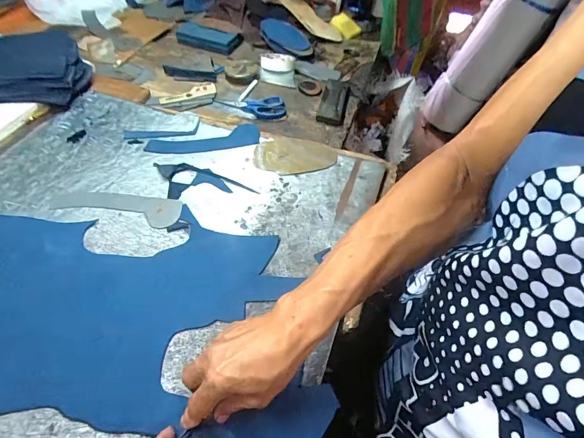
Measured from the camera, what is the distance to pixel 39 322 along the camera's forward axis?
1.439 feet

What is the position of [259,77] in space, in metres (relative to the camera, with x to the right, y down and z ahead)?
(-0.077, -0.332, 0.830)

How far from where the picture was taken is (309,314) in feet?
1.058

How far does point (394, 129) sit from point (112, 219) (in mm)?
862

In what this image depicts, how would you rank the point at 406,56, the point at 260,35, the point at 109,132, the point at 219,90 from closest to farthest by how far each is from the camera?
the point at 109,132 < the point at 219,90 < the point at 260,35 < the point at 406,56

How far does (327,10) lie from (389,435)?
3.577 feet

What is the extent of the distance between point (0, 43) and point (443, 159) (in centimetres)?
84.2

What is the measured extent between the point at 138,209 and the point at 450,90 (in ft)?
6.596

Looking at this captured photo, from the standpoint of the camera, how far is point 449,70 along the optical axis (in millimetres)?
2027

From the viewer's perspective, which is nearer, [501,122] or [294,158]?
[501,122]

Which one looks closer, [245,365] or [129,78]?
[245,365]

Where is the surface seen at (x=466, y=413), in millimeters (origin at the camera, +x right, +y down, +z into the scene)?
(141, 157, 285)

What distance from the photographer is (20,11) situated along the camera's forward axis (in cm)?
88.9

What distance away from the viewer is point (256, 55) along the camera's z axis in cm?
92.9

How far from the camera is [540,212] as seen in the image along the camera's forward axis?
0.245 metres

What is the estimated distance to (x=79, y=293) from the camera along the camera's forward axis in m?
0.458

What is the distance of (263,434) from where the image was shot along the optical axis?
1.229 feet

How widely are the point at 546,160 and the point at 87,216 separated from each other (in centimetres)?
56.6

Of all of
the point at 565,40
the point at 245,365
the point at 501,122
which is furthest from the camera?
the point at 245,365

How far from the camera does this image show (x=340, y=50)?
0.990 meters

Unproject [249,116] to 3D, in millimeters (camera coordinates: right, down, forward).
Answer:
(-89, -215, 741)

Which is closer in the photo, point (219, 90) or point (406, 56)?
point (219, 90)

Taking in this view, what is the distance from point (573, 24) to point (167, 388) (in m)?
0.483
